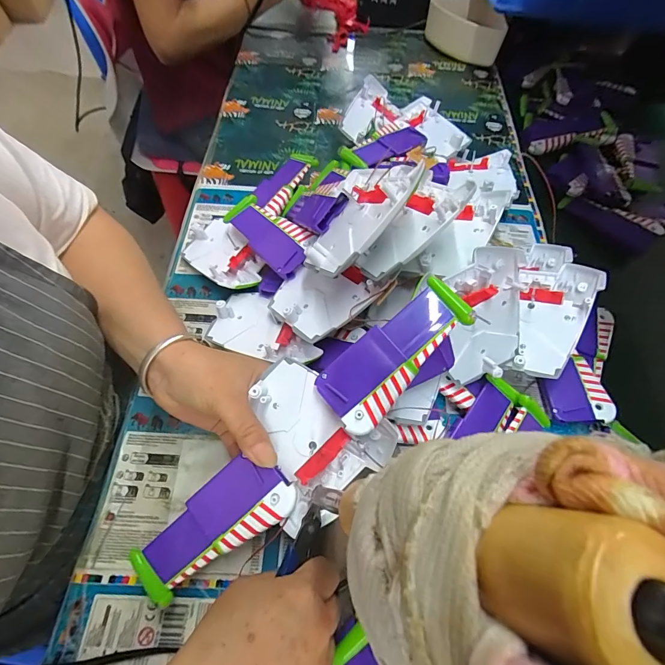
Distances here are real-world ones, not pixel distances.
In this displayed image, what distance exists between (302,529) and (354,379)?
11.0cm

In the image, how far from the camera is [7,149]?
244mm

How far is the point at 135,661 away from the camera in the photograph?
0.253 meters

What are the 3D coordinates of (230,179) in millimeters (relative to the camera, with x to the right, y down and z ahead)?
(-134, -201, 473)

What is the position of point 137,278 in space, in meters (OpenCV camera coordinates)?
(-0.176, -0.048, 0.324)

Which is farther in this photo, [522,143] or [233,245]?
[522,143]

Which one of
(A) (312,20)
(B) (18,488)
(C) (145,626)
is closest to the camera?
(B) (18,488)

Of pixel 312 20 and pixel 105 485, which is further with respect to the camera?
pixel 312 20

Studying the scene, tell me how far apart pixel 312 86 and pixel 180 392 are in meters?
0.535

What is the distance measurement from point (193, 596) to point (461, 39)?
0.838 m

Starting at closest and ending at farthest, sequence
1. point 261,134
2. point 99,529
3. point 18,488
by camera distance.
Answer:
point 18,488 < point 99,529 < point 261,134

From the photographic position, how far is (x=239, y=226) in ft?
1.259

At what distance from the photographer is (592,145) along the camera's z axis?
51.6cm

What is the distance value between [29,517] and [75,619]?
10.8cm

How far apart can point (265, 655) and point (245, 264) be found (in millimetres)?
318

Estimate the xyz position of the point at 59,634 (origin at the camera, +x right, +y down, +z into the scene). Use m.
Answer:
(-0.195, 0.216, 0.258)

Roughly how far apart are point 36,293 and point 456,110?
1.945ft

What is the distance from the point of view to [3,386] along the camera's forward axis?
0.204m

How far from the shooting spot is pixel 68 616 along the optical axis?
263 millimetres

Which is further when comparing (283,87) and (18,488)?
(283,87)

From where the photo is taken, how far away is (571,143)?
1.700 ft

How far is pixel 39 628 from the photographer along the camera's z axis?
0.323m

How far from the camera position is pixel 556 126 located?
538mm
